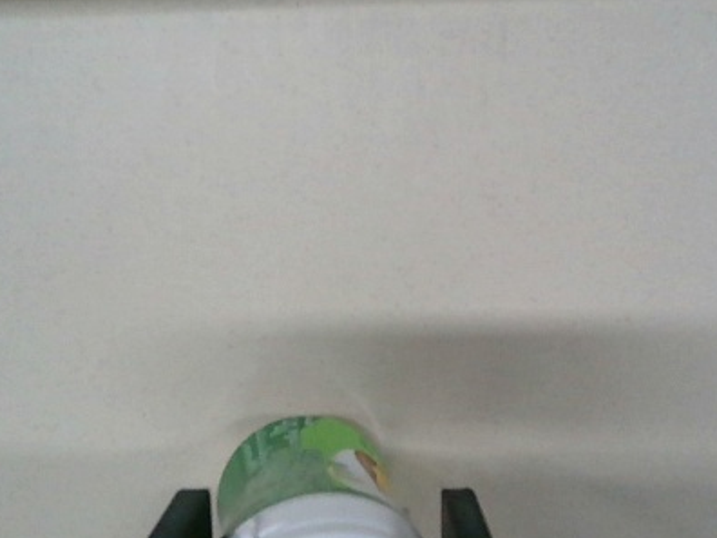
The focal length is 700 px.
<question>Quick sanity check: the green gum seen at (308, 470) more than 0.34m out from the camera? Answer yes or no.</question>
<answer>No</answer>
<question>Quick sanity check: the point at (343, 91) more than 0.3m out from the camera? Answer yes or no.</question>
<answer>No</answer>
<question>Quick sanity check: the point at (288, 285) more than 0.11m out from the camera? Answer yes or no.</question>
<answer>Yes</answer>
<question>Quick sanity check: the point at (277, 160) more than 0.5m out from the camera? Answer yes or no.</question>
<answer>No</answer>
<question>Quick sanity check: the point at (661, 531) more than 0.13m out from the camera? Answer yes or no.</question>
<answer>Yes</answer>
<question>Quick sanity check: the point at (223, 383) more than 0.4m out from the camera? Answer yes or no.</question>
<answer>No</answer>
